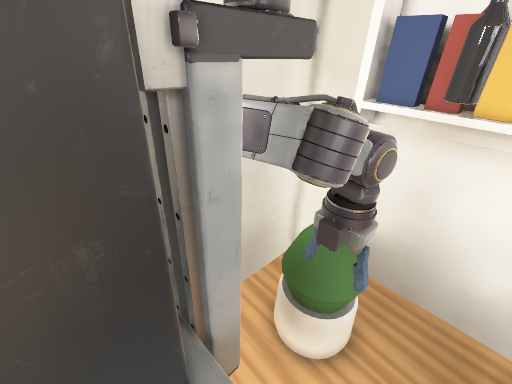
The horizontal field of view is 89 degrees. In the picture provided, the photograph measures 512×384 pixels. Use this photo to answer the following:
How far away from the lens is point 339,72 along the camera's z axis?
3.642 ft

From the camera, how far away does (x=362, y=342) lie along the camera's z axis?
0.618 metres

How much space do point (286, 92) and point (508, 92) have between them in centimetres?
71.7

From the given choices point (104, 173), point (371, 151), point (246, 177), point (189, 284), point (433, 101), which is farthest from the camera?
point (246, 177)

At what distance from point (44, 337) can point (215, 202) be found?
10.3 cm

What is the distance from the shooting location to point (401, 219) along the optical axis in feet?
3.662

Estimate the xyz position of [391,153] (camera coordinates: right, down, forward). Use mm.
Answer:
(145, -41, 278)

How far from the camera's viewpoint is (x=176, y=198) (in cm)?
16.8

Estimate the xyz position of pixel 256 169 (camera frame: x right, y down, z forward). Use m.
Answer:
(0.002, -0.101, 1.168)

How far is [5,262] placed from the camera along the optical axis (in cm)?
8.4

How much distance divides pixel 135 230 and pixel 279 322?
578 mm

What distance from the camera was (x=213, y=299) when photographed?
21.3cm

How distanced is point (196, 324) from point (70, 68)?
0.215 m

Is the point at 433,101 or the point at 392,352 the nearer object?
the point at 392,352

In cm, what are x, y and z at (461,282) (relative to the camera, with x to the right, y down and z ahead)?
(81.0, 35.7, 102.2)

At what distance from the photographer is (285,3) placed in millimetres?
162

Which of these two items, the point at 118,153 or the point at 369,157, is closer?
the point at 118,153

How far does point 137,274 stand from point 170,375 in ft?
0.311

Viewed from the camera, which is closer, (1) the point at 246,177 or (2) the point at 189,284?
(2) the point at 189,284

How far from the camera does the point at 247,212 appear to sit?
124.0cm

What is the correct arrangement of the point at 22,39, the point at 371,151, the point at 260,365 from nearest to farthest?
the point at 22,39, the point at 371,151, the point at 260,365

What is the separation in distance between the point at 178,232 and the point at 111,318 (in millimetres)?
72

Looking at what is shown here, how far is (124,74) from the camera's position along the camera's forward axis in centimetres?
8.7
